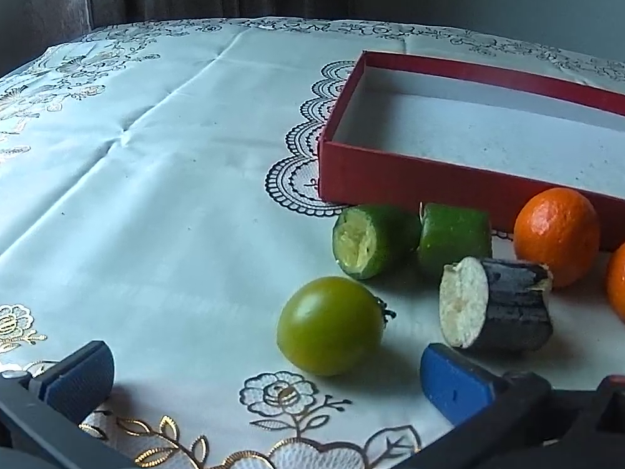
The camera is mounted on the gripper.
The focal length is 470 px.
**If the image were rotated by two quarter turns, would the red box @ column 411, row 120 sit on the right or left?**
left

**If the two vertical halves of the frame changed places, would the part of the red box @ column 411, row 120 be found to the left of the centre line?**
yes

